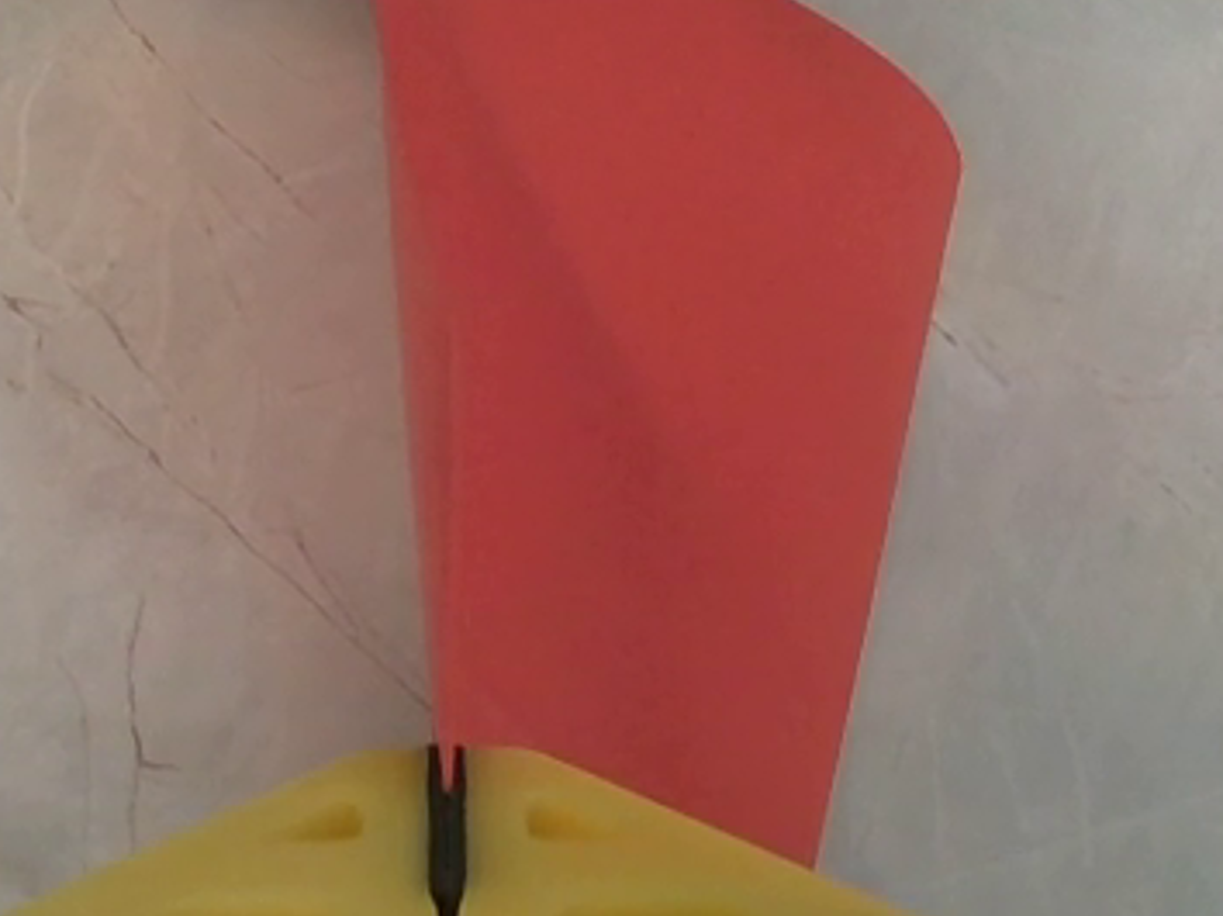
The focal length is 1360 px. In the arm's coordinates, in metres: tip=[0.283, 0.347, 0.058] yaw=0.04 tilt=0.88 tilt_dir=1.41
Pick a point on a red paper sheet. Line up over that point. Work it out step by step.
Red paper sheet: pixel (671, 195)
Going straight down, the gripper lands at: (340, 843)
Gap right in the picture: about 0.039 m
Gap up in the picture: about 0.074 m
Picture right, in the arm's axes = (cos(yaw), sin(yaw)) = (cos(0.04), sin(0.04)) = (0.999, 0.040)
Picture up, in the arm's axes = (-sin(yaw), cos(yaw)) = (-0.040, 0.999)
Move = gap right * picture right + gap up * picture up = 0.039 * (0.999, 0.040) + 0.074 * (-0.040, 0.999) = (0.036, 0.075) m
Target = tip + move = (0.283, 0.347) + (0.036, 0.075) = (0.319, 0.422) m
Length of the move = sqrt(0.036^2 + 0.075^2) = 0.083 m
Lined up before moving (within 0.02 m)? 0.083 >= 0.02, so no
